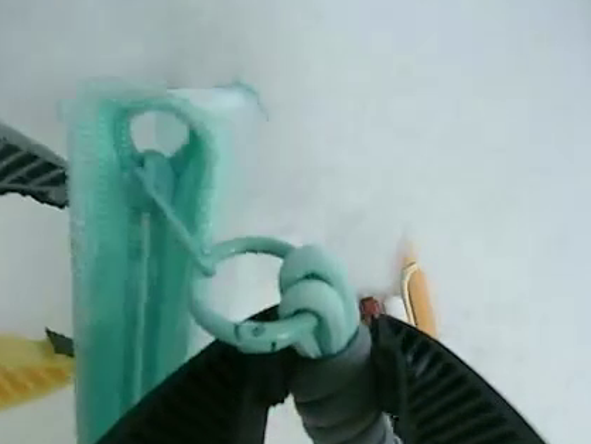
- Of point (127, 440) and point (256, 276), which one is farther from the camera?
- Point (256, 276).
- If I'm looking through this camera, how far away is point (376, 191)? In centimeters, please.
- 37.1 cm.
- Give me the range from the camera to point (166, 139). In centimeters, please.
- 35.5 cm.
